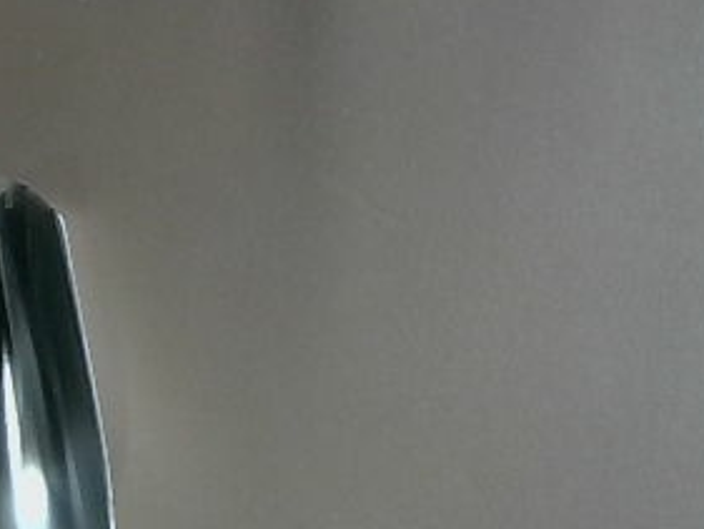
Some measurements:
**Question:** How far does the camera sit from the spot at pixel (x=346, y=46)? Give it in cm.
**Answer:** About 32.2 cm.

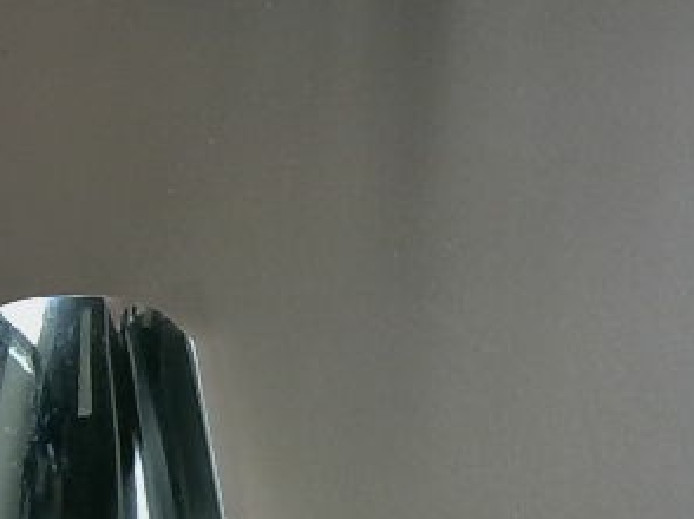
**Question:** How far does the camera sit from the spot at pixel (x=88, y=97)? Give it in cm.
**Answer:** About 33.1 cm.

